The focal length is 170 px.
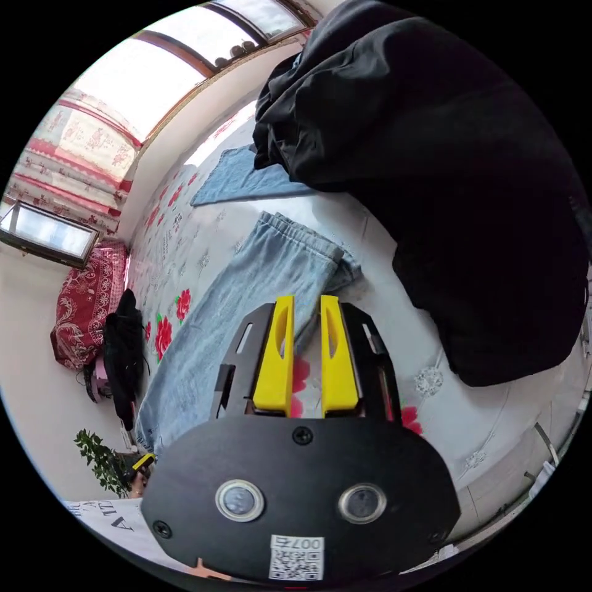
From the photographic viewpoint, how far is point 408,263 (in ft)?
0.569

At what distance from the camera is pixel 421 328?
0.187m

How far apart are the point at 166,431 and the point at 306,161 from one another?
821 mm

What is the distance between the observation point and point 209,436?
0.043 m

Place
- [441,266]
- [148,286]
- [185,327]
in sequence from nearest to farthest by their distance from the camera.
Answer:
[441,266] < [185,327] < [148,286]

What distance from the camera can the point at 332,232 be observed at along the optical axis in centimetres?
27.1

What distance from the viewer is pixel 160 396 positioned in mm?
444

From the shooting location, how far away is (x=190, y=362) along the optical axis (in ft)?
1.253

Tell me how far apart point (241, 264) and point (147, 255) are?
102.9 cm

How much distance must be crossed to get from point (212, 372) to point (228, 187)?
54.1 cm

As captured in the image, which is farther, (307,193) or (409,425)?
(307,193)

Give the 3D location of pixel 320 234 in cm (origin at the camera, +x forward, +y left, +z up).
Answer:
(28.1, -4.1, 11.8)

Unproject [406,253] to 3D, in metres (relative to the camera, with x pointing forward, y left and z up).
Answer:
(0.175, -0.128, 0.058)

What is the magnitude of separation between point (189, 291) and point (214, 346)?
22.0 centimetres

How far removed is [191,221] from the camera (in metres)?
0.565

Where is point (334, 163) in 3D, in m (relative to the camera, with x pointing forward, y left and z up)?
(0.150, -0.041, 0.150)

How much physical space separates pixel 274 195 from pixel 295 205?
0.252 feet

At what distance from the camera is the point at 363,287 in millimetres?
232

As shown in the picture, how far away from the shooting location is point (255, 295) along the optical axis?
1.029 ft

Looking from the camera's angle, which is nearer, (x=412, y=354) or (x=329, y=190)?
(x=412, y=354)

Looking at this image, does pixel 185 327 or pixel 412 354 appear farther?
pixel 185 327

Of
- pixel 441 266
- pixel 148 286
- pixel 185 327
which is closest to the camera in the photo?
pixel 441 266

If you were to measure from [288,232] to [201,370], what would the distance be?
359 mm
